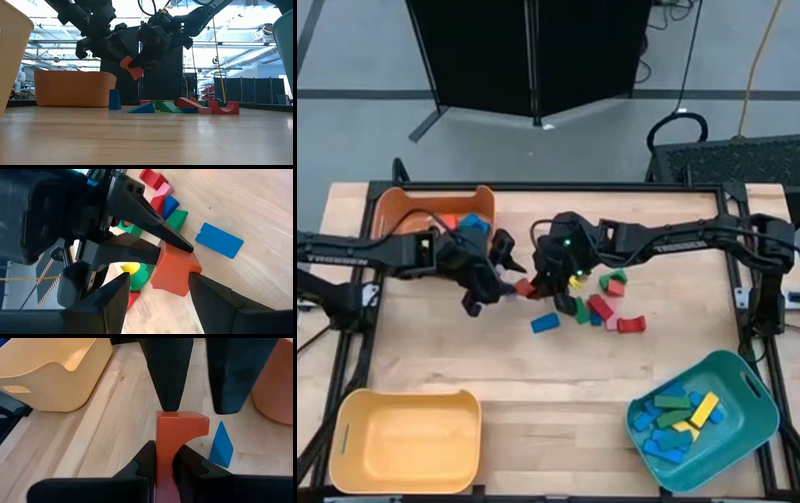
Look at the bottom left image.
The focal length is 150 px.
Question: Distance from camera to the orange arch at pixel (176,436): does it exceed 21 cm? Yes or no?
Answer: no

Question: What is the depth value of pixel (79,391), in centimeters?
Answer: ~30.7 cm

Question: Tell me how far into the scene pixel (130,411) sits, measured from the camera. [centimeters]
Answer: ~29.1 cm

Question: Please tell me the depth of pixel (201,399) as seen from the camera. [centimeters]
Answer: ~26.6 cm

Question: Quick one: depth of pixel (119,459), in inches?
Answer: ~9.4 in

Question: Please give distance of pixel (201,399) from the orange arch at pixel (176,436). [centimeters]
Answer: ~20.5 cm

